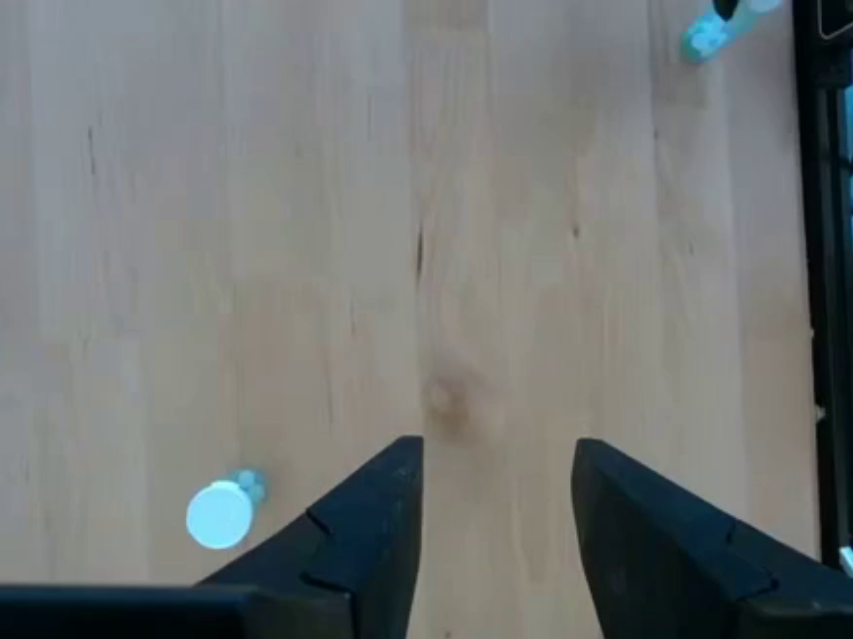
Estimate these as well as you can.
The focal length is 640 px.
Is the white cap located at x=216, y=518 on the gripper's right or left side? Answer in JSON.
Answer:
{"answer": "left"}
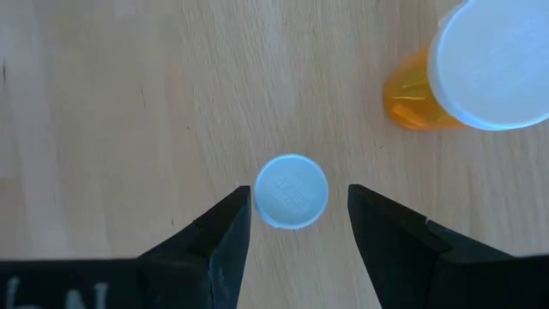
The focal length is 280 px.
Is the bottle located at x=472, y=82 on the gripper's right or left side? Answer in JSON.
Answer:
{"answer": "right"}
